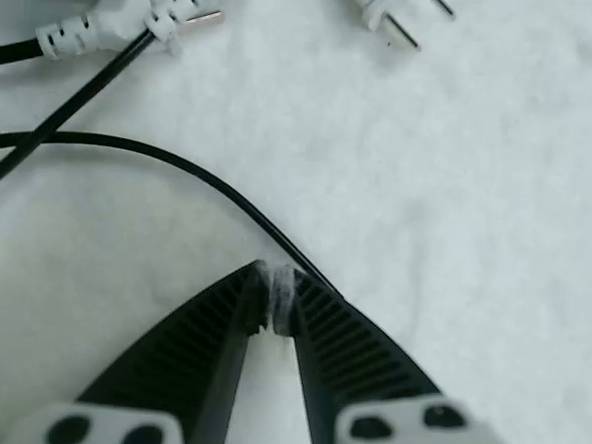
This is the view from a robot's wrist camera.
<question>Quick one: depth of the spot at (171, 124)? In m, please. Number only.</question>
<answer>0.138</answer>
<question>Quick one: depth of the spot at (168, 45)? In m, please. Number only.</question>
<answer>0.140</answer>
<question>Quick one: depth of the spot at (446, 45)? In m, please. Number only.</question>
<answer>0.141</answer>
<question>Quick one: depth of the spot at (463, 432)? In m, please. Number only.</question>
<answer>0.072</answer>
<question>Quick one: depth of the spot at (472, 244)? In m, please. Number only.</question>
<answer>0.136</answer>
